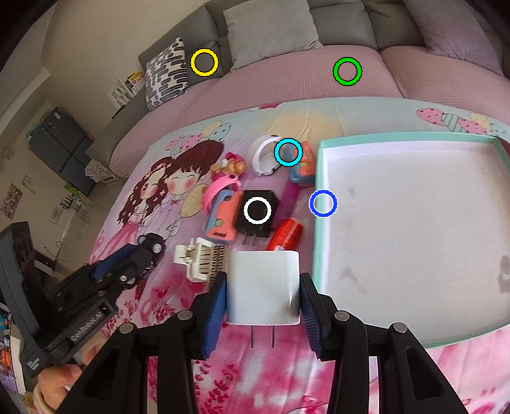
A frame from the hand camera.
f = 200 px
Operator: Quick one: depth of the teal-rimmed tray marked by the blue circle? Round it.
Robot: 0.20 m
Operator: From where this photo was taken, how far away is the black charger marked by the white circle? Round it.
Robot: 0.23 m
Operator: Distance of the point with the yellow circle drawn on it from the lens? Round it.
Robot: 0.91 m
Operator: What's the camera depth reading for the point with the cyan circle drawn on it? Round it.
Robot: 0.26 m
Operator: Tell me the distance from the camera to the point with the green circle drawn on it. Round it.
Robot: 0.40 m
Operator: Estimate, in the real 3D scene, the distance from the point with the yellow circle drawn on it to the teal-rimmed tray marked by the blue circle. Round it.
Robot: 1.15 m
